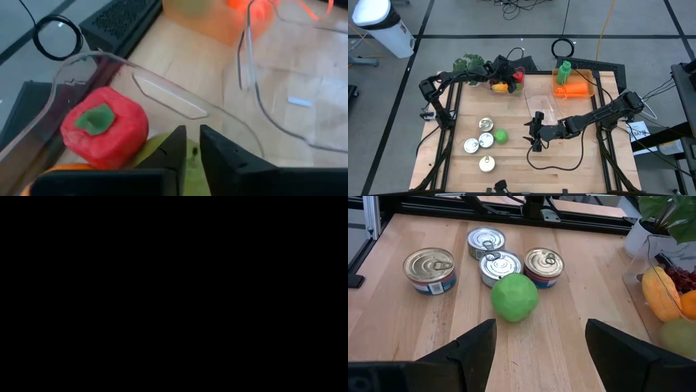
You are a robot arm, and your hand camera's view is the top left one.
(1) In the real world, how wide is the red pepper near [104, 125]? Tell me briefly.
Solution: The red pepper near [104, 125]: about 6.5 cm.
(2) Need depth of the red pepper near [104, 125] from the camera. Tell me briefly.
Solution: Looks like 14.1 cm.
